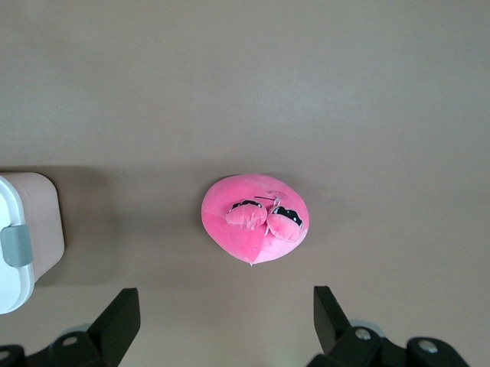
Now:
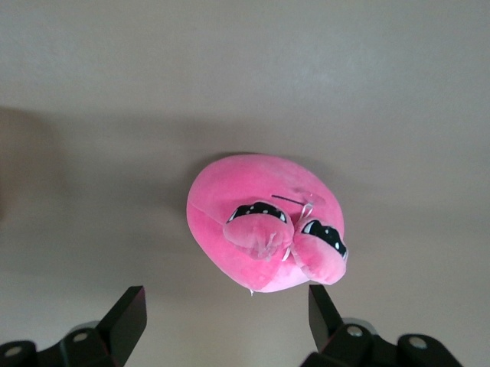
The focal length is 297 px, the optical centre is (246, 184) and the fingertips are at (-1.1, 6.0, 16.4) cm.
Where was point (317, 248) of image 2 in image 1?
[281, 220]
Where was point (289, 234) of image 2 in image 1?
[263, 213]
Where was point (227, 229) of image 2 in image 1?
[228, 216]
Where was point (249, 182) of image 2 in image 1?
[239, 190]
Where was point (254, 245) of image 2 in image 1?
[244, 221]
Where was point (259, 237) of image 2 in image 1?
[246, 216]
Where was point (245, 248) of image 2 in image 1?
[239, 224]
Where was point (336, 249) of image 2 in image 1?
[294, 221]
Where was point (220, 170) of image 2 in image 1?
[220, 186]
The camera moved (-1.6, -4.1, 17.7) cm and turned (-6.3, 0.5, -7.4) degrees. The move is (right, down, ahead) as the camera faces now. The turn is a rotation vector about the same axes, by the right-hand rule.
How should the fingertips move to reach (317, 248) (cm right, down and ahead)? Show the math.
In image 1: (281, 220)
Lens distortion: small
With the camera's turn undone = (281, 220) rotated by (6.3, -0.5, 7.4) degrees = (275, 191)
Disparity in y = 191 - 248 = -57 px
Pixels from centre = 191 - 184 = 7 px
Depth = (focal length · move down - pixels from centre · move ahead) / disparity = (297 · (-4.1) - 7 · 17.7) / (-57) = (-1217.7 - 123.9) / (-57) = -1341.6 / (-57) = 23.5 cm
Right of the camera = (x - centre x) · depth / focal length = (317 - 246) · 23.5 / 297 = 5.6 cm
Down from the camera = (y - centre y) · depth / focal length = (248 - 184) · 23.5 / 297 = 5.1 cm
From the fingertips = (right, down, depth) - fingertips = (5.6, 5.1, 23.5) - (-1.1, 6.0, 16.4) = (6.7, -0.9, 7.1) cm
Would closing now pinch that exact spot? no
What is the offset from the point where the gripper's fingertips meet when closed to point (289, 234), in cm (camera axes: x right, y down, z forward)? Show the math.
In image 1: (263, 213)
Lens distortion: small
With the camera's turn undone = (263, 213) rotated by (6.3, -0.5, 7.4) degrees = (259, 182)
Disparity in y = 182 - 234 = -52 px
Pixels from centre = 182 - 184 = -2 px
Depth = (focal length · move down - pixels from centre · move ahead) / disparity = (297 · (-4.1) - (-2) · 17.7) / (-52) = (-1217.7 - (-35.4)) / (-52) = -1182.3 / (-52) = 22.7 cm
Right of the camera = (x - centre x) · depth / focal length = (289 - 246) · 22.7 / 297 = 3.3 cm
Down from the camera = (y - centre y) · depth / focal length = (234 - 184) · 22.7 / 297 = 3.8 cm
From the fingertips = (right, down, depth) - fingertips = (3.3, 3.8, 22.7) - (-1.1, 6.0, 16.4) = (4.4, -2.2, 6.3) cm
Would closing now pinch that exact spot? no
